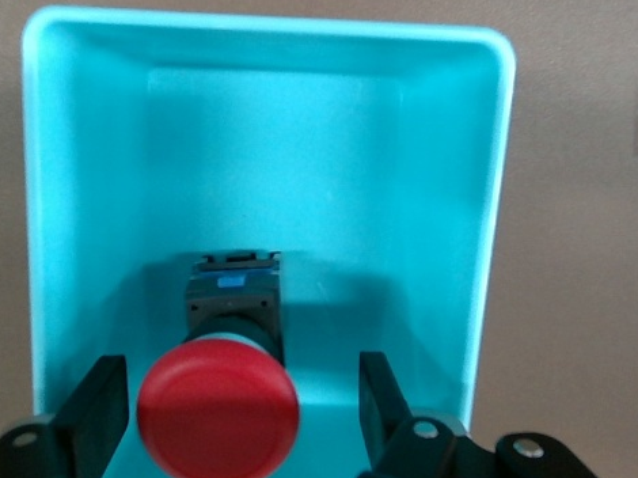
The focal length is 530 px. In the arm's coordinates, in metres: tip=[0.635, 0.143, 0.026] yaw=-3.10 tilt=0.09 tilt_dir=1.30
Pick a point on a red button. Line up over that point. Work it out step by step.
Red button: pixel (216, 401)
Going straight down, the gripper lands at: (244, 375)
Gap right in the image ≈ -0.002 m
Gap up in the image ≈ 0.019 m (as if seen from straight overhead; perspective puts the point's pixel below the landing spot)
Image right, in the arm's axes = (cos(yaw), sin(yaw)) = (cos(-3.10), sin(-3.10)) = (-0.999, -0.042)
Image up, in the arm's axes = (-sin(yaw), cos(yaw)) = (0.042, -0.999)
Move = gap right × image right + gap up × image up = -0.002 × (-0.999, -0.042) + 0.019 × (0.042, -0.999) = (0.003, -0.019) m
New position = tip + move = (0.635, 0.143) + (0.003, -0.019) = (0.638, 0.124) m
Length of the move = √(0.003² + (-0.019)²) = 0.019 m
Lined up to begin with (within 0.02 m)? 0.019 < 0.02, so yes
